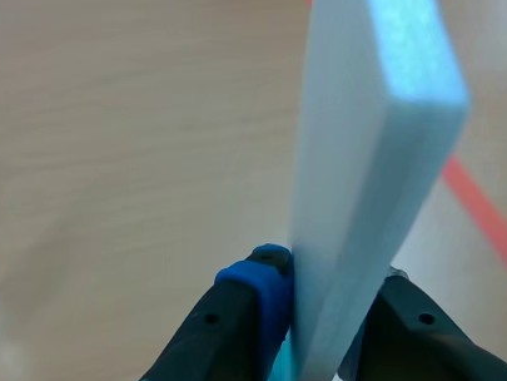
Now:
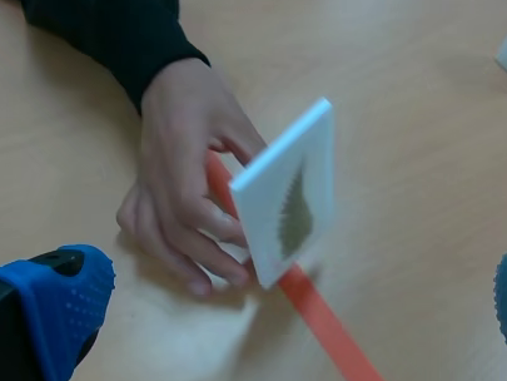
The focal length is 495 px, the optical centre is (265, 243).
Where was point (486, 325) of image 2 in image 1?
out of view
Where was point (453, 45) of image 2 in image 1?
out of view
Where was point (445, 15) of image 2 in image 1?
out of view
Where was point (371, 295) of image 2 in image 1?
out of view
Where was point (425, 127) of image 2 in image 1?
out of view
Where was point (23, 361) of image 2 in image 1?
on the gripper
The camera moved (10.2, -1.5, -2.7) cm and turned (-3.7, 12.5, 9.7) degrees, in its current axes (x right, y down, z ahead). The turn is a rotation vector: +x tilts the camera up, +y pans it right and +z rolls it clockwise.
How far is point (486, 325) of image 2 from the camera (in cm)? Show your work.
In image 1: out of view, so can't triangulate
Estimated depth ≈ 31.5 cm
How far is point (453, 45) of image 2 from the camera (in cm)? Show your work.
In image 1: out of view, so can't triangulate
Estimated depth ≈ 46.9 cm
